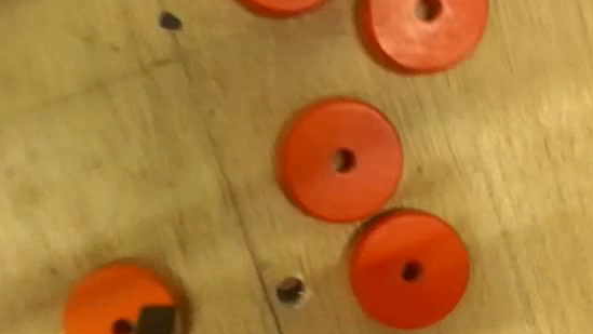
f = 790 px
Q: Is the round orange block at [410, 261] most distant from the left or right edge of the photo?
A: Left
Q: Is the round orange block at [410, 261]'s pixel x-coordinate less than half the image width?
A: No
